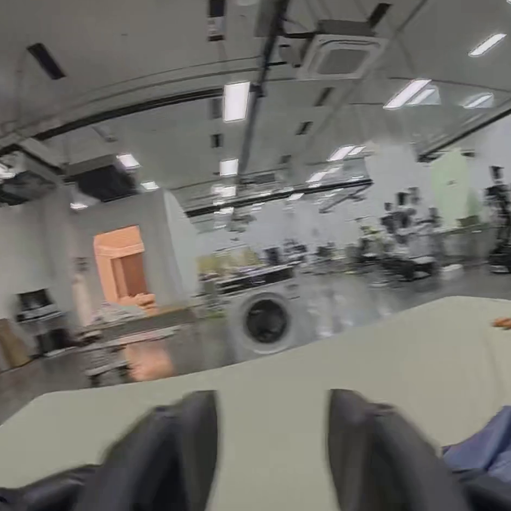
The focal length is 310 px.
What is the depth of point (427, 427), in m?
0.493
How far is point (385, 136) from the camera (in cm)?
725.8
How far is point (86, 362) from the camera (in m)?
3.989
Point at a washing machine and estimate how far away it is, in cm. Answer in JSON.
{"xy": [267, 315], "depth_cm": 240.8}
